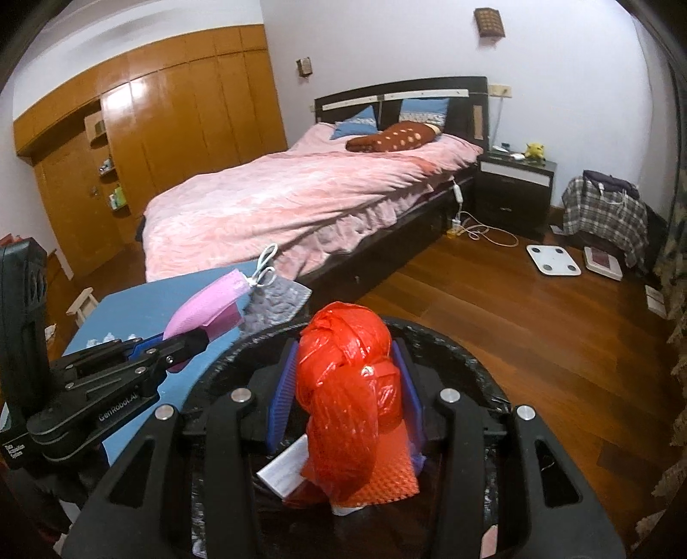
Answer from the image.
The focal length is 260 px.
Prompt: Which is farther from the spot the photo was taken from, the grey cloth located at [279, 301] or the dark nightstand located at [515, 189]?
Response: The dark nightstand.

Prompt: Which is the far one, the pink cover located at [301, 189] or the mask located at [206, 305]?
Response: The pink cover.

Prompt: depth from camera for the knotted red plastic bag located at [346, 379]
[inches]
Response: Approx. 3.6 in.

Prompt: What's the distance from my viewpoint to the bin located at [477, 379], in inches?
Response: Approx. 9.3 in.

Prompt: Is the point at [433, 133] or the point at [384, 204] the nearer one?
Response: The point at [384, 204].

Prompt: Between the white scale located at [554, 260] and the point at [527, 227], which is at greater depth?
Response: The point at [527, 227].

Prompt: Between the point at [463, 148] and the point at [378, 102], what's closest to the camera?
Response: The point at [463, 148].

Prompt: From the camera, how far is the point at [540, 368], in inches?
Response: Approx. 27.1 in.

